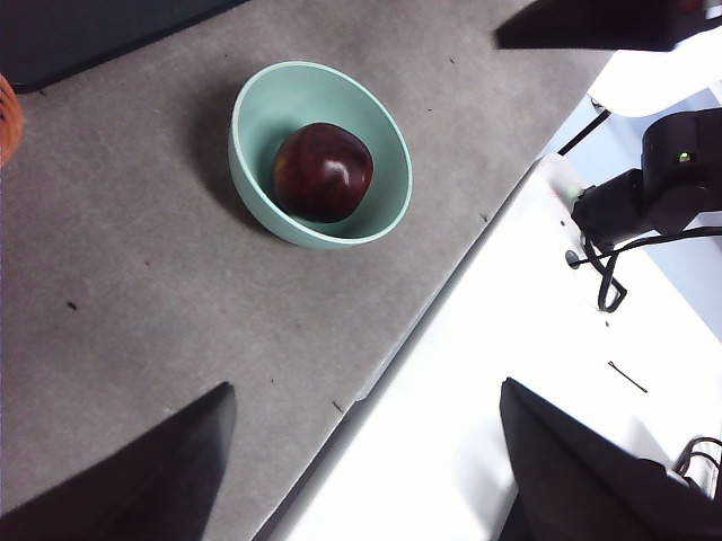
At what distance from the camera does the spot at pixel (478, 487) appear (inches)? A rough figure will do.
~14 inches.
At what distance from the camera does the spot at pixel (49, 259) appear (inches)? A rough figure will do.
~10 inches.
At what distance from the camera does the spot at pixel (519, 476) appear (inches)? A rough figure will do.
~4 inches.
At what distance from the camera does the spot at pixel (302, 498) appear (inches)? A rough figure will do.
~12 inches.
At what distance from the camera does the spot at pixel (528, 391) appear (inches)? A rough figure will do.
~4 inches.
